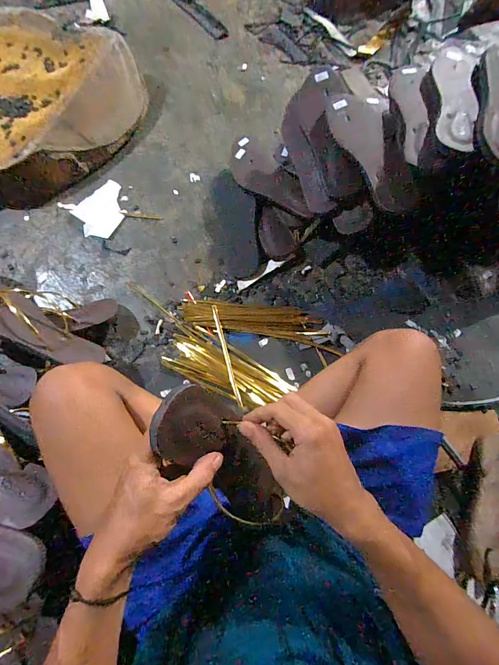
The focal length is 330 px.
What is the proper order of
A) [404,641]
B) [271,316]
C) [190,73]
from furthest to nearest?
[190,73], [271,316], [404,641]

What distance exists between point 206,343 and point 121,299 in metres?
0.202

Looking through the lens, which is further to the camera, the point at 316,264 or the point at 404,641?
the point at 316,264

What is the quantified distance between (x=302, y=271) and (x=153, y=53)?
2.429 ft

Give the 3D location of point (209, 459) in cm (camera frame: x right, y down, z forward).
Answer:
(-4.0, 12.6, 32.5)

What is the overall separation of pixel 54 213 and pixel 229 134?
466 millimetres

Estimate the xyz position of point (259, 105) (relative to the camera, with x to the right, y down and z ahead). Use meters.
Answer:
(0.027, -0.588, 0.845)

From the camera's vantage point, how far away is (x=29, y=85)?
75.2 cm

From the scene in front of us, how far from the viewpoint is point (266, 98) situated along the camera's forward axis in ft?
2.774

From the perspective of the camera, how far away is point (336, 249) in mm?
675

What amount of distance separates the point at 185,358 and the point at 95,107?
1.920 feet

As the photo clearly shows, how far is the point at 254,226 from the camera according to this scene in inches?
27.55

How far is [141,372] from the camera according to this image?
0.636 meters

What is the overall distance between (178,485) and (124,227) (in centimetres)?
59.5

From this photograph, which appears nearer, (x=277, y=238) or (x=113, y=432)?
(x=113, y=432)

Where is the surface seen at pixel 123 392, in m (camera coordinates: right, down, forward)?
(-0.175, 0.082, 0.452)

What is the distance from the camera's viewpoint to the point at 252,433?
1.086 ft

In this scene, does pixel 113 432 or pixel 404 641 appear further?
pixel 113 432

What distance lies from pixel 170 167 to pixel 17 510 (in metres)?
0.726

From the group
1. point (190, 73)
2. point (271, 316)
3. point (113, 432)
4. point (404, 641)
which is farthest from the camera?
point (190, 73)

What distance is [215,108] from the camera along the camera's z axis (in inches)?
33.93

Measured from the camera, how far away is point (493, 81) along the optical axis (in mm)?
523

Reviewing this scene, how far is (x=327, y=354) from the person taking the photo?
62.1 cm
